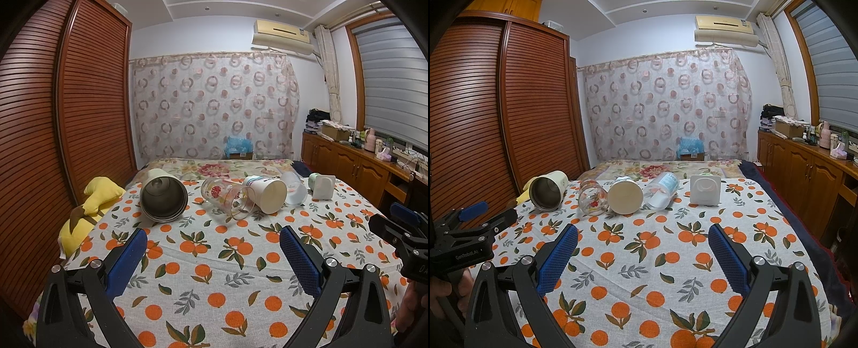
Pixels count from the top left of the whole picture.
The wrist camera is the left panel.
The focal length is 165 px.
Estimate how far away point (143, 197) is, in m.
0.29
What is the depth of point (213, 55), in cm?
171.1
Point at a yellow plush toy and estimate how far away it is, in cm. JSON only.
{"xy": [91, 209], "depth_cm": 43.7}
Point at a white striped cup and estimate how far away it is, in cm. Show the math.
Pixel: (267, 194)
Opposite edges: (253, 202), (278, 178)
Apparent span = √((278 − 253)² + (202 − 178)²) = 35 px
True span ≈ 6.6 cm
Distance from the camera = focal length × true span ÷ apparent span = 165 × 6.6 ÷ 35 = 31.1 cm
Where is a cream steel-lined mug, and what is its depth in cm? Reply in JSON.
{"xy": [163, 197], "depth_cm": 34.7}
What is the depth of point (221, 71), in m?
1.81
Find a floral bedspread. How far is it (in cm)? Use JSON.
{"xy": [214, 167], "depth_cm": 139.4}
